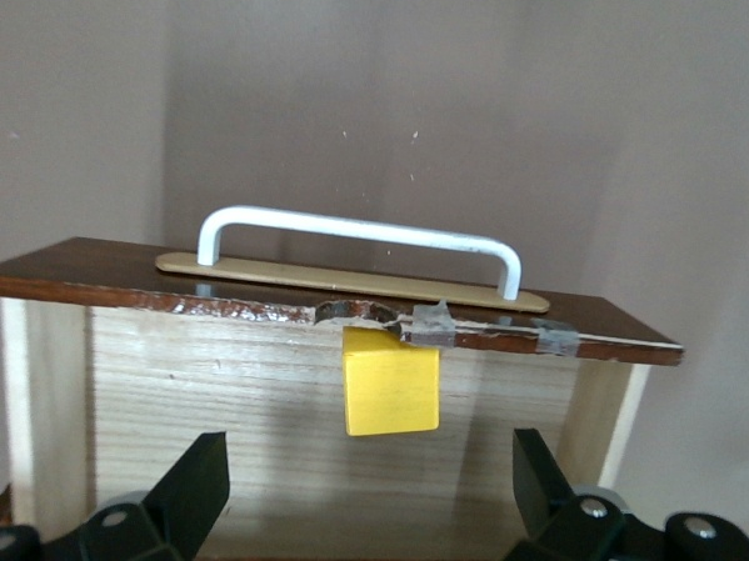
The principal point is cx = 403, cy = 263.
(1) Could you work out the 3D offset from the gripper's fingertips to the white handle? Three numbers please, in meters, along the camera axes: x right, y down, z forward.
Solution: (-0.062, -0.082, 0.070)
